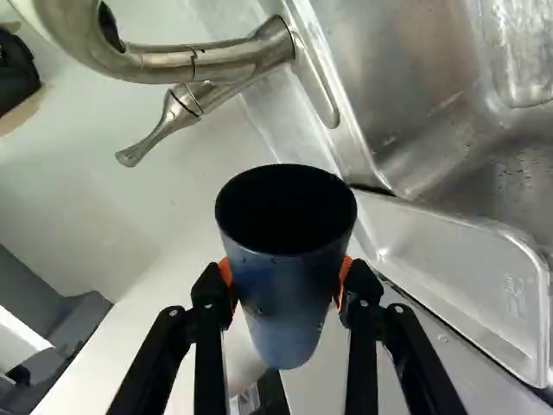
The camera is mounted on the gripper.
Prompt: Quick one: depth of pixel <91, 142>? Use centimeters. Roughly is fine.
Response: 33 centimeters

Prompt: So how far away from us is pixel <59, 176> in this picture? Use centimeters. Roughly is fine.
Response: 33 centimeters

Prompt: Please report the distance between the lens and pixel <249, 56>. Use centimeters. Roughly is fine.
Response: 24 centimeters

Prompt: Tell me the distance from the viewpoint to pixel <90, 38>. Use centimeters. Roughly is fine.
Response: 11 centimeters

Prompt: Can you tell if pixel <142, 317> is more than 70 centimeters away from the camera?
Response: no

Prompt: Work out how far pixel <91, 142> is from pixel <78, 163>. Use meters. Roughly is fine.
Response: 0.04 meters

